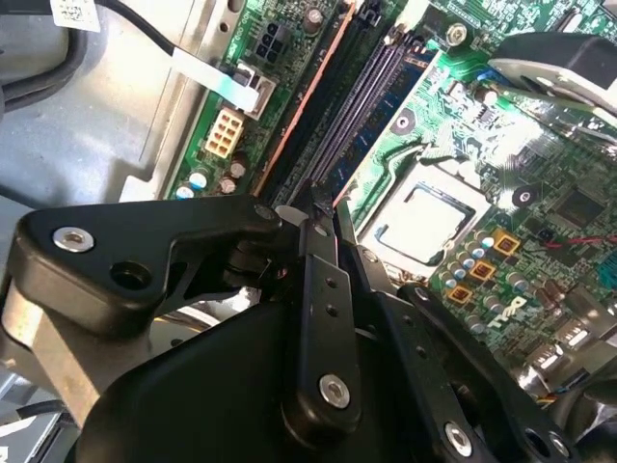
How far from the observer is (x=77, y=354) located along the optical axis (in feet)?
0.204

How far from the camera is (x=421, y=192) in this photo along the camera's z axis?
183 mm

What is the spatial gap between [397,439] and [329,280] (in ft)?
0.127

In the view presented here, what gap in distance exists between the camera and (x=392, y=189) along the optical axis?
0.601 ft

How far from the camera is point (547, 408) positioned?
0.192 metres

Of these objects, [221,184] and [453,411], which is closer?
[453,411]

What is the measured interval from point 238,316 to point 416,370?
3.8cm

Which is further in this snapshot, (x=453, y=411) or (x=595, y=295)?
(x=595, y=295)

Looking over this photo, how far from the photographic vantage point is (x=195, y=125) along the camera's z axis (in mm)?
175

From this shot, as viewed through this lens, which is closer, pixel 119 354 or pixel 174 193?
pixel 119 354

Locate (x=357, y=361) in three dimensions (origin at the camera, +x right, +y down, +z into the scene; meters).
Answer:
(0.009, 0.025, 0.073)

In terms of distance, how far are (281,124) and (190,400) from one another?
0.132 meters

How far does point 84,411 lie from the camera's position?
0.060 m

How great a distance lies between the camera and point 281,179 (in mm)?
177

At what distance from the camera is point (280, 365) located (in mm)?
72

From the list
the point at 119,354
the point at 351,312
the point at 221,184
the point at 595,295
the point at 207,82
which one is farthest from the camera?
the point at 595,295

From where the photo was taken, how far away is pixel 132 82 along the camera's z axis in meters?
0.177

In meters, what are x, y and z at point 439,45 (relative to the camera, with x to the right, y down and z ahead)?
(0.054, -0.076, 0.156)

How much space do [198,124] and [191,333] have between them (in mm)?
134

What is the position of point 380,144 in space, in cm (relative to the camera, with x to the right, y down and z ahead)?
(3.3, -4.0, 17.5)

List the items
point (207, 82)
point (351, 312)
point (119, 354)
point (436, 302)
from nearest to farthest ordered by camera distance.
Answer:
1. point (119, 354)
2. point (351, 312)
3. point (436, 302)
4. point (207, 82)

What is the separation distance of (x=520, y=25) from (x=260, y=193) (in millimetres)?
129

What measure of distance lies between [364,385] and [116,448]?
4.6cm
